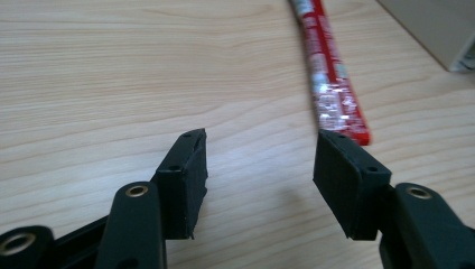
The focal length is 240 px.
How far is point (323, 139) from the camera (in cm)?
9.0
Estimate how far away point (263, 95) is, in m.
0.15
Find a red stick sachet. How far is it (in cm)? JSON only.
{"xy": [331, 84], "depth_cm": 14.6}
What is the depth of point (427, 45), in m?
0.19
